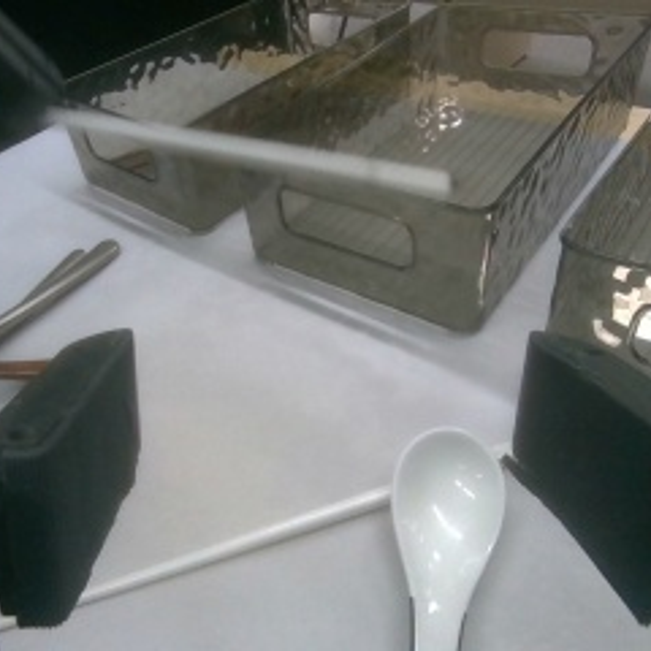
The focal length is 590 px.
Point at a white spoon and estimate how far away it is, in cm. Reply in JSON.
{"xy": [448, 508], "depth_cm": 23.0}
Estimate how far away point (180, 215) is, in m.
0.41
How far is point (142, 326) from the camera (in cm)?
34.8
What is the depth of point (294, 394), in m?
0.29
